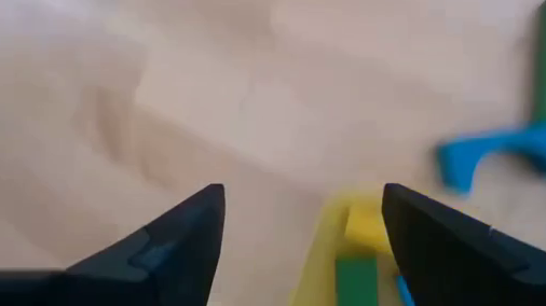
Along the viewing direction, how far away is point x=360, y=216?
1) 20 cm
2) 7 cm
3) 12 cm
1
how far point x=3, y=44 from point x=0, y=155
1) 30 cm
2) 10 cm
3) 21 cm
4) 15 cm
2
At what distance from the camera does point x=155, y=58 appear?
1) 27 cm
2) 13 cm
1
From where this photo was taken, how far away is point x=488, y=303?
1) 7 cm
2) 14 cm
1
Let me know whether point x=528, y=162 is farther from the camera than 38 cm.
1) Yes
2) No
2
